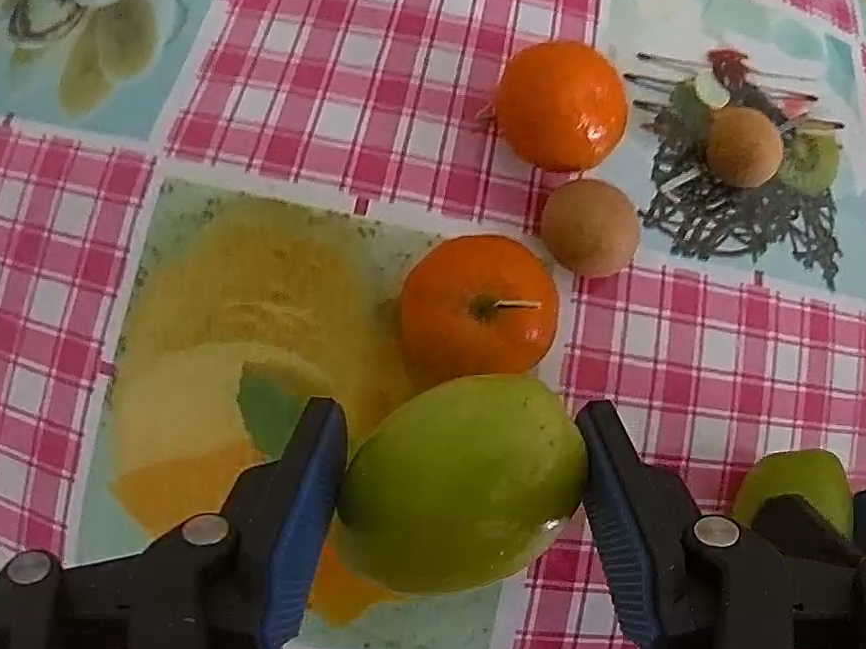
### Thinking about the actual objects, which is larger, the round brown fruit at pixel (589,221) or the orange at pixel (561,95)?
The orange

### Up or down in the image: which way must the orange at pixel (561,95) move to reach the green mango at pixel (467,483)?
Down

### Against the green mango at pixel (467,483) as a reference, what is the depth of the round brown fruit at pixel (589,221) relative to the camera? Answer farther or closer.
Farther

